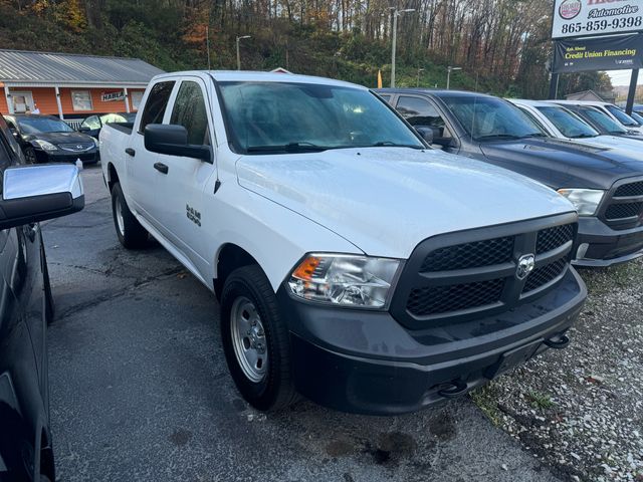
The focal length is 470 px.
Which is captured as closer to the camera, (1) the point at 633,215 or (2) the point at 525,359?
(2) the point at 525,359

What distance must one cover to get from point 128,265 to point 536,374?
4.12m

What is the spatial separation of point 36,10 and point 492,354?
136 feet

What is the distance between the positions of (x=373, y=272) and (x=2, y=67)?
2843 cm

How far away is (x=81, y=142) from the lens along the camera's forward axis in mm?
13898

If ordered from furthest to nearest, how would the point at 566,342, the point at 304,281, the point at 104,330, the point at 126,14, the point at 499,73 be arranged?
1. the point at 499,73
2. the point at 126,14
3. the point at 104,330
4. the point at 566,342
5. the point at 304,281

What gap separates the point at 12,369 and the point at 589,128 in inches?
347

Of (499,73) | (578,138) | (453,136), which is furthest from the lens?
(499,73)

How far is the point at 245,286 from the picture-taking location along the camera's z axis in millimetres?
2469

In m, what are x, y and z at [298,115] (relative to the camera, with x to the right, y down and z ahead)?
(-0.16, -0.89, 3.35)

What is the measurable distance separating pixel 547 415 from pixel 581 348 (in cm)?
104

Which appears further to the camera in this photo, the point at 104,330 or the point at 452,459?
the point at 104,330

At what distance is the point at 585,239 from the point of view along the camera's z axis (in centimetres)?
427

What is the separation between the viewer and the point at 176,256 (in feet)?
12.8

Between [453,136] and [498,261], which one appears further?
[453,136]

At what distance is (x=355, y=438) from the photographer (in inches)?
101

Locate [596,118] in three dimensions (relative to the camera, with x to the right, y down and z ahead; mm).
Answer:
(5707, -2535, 9781)

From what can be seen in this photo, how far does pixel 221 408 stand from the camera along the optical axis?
9.09 ft

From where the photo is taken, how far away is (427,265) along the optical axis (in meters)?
2.04

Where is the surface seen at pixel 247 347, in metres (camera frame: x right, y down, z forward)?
(-0.43, 0.63, 2.77)

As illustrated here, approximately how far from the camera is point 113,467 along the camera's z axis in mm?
2314

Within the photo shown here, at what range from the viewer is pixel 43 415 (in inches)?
61.0

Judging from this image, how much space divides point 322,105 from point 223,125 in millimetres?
822
